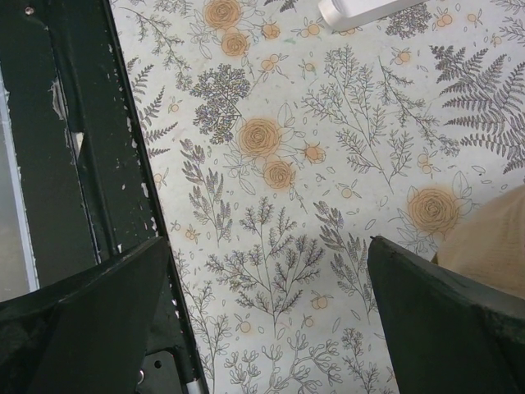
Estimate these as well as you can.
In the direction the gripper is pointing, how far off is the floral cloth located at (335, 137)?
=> approx. 0.179 m
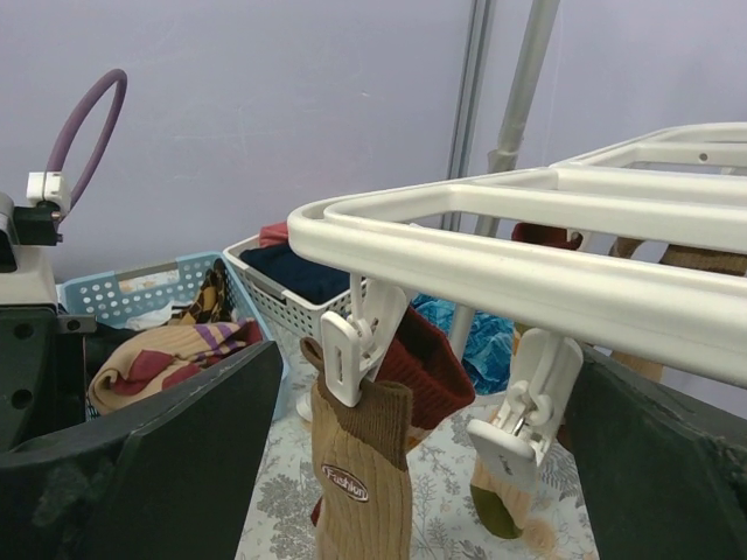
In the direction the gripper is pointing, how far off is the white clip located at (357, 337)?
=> approx. 0.011 m
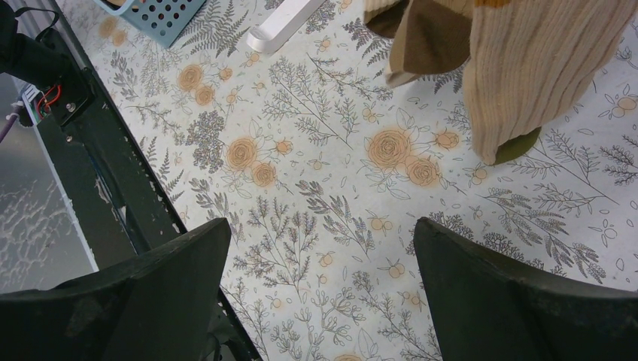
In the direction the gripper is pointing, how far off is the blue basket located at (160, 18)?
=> approx. 0.363 m
